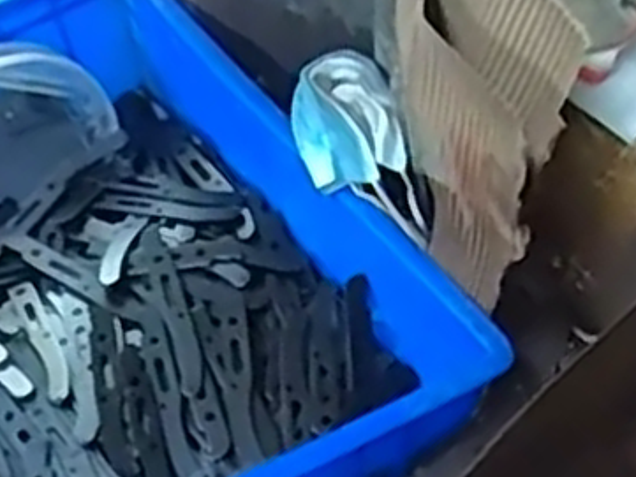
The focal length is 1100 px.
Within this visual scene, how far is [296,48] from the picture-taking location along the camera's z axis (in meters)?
0.701

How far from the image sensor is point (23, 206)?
29.54 inches

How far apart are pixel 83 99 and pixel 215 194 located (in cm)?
12.1

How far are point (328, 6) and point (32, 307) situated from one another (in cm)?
26.1

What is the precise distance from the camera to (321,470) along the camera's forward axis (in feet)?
1.808

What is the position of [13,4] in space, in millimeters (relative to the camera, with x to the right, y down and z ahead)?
(-202, -155, 756)

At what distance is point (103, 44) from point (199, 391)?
0.994 feet

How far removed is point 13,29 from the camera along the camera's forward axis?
0.766 metres

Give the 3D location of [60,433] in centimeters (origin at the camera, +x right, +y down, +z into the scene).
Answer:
(-14.8, 11.2, 63.5)

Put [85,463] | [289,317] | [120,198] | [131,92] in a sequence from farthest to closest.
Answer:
[131,92] > [120,198] > [289,317] > [85,463]

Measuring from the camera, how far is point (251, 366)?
2.195 ft

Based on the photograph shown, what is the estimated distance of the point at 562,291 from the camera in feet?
2.128

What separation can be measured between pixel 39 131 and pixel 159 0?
0.122 metres

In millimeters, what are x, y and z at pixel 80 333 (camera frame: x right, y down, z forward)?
(-146, 59, 685)

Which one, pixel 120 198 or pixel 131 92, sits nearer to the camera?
pixel 120 198

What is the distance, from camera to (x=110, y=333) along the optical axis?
0.682 metres

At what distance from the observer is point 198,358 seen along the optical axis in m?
0.670

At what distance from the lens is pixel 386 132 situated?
0.645 metres

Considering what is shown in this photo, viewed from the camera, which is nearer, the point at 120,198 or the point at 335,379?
the point at 335,379

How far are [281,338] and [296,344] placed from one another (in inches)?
0.41

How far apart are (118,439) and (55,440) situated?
3.6 cm

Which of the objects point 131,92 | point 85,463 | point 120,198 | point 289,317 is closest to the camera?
point 85,463

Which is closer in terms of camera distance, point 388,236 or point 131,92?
point 388,236
